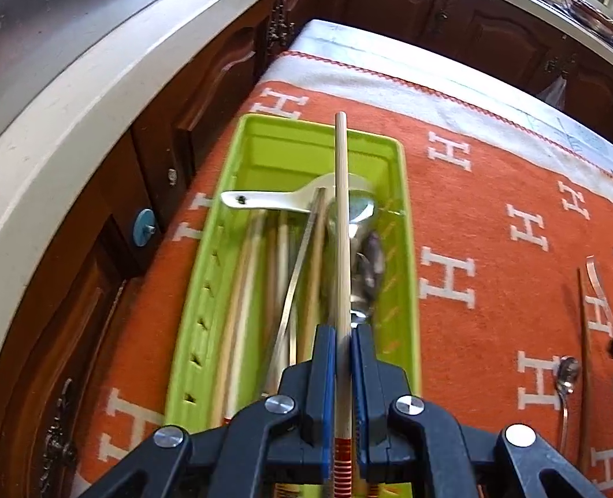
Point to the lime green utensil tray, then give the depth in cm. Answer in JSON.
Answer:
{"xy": [398, 179], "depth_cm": 23.2}

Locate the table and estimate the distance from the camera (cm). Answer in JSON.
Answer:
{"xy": [511, 179], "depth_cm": 32.5}

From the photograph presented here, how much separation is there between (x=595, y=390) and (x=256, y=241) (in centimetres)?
30.4

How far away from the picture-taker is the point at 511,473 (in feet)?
0.172

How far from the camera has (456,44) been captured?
807 mm

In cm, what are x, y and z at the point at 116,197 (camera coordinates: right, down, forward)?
(-15.2, -4.1, 25.4)

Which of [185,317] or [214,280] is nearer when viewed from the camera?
[185,317]

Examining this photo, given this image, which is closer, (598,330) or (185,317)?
(185,317)

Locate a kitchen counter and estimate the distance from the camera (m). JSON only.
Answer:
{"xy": [49, 115], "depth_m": 0.152}

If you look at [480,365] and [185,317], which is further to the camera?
[480,365]

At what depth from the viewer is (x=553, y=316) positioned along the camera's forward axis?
24.3 centimetres

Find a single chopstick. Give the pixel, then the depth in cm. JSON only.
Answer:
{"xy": [583, 352], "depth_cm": 22.7}

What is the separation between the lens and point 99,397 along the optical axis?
0.172m

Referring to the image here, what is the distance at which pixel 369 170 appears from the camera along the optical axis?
0.874ft

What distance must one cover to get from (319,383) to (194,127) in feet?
1.175

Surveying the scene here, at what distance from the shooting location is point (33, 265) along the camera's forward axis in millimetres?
144

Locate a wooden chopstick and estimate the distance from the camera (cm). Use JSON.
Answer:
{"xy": [342, 225], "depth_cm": 14.9}

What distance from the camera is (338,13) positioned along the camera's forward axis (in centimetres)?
82.0

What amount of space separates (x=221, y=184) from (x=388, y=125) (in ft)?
0.667

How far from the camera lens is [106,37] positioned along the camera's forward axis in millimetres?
201

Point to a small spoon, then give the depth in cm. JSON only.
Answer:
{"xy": [567, 384], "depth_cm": 20.6}

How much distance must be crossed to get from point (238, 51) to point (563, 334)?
50.7 centimetres

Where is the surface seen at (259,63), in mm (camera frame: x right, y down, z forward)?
(-80, -297, 516)
